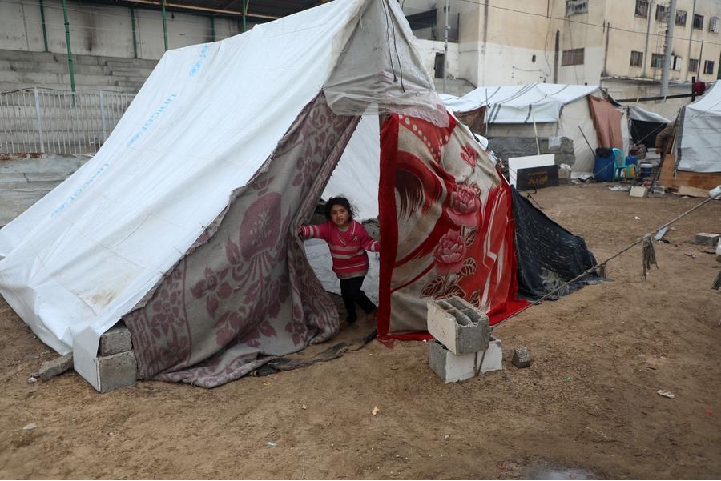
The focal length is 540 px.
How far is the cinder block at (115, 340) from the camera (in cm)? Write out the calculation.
Edges: (119, 321), (119, 353)
Real size ≈ 19.6 cm
Size in the image = 353 - 321 = 32 px
Distance = focal length * real size / size in the image = 540 * 19.6 / 32 = 330.8 cm
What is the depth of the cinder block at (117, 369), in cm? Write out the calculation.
Edges: (98, 375), (136, 367)
Real size ≈ 24.1 cm
Size in the image = sqrt((136 - 98)^2 + (375 - 367)^2) = 39 px
Distance = focal length * real size / size in the image = 540 * 24.1 / 39 = 333.7 cm
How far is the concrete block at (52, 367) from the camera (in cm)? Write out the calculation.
Edges: (32, 376), (72, 359)
Real size ≈ 28.9 cm
Size in the image = sqrt((72 - 32)^2 + (376 - 359)^2) = 43 px
Distance = focal length * real size / size in the image = 540 * 28.9 / 43 = 362.9 cm
